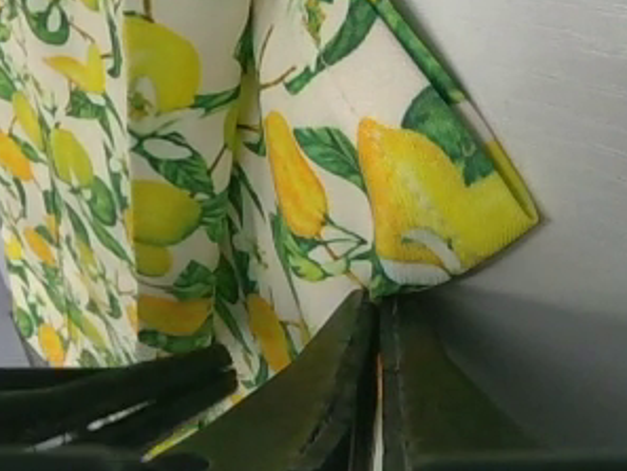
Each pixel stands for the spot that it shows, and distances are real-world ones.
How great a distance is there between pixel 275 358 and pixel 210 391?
0.019 m

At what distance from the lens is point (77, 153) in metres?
0.295

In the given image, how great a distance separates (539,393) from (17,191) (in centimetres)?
28.1

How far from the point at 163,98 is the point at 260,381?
0.340 feet

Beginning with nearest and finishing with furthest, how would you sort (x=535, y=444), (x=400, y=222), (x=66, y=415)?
(x=535, y=444)
(x=400, y=222)
(x=66, y=415)

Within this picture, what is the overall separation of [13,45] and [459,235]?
25.2 cm

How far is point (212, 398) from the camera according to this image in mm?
214

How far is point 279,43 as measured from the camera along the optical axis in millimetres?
141

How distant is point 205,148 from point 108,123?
10.0cm

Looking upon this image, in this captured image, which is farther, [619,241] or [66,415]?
[66,415]

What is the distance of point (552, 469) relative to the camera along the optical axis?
33mm

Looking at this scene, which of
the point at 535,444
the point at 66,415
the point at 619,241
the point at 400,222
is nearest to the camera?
the point at 535,444

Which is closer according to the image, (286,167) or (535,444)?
(535,444)

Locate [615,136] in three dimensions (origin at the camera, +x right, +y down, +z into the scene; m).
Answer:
(0.035, -0.011, 0.092)

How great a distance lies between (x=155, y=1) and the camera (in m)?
0.137

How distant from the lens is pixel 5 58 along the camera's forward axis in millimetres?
329

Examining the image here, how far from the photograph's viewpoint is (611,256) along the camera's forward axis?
101mm

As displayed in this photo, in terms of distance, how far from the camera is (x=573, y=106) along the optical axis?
97 millimetres

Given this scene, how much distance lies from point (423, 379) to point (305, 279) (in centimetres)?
6.4

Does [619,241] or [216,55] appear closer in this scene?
[619,241]

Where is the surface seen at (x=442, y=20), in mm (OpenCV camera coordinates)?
(17, -29, 111)

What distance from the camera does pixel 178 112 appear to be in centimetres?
16.2

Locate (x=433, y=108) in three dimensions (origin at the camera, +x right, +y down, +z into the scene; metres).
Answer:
(0.017, -0.018, 0.115)
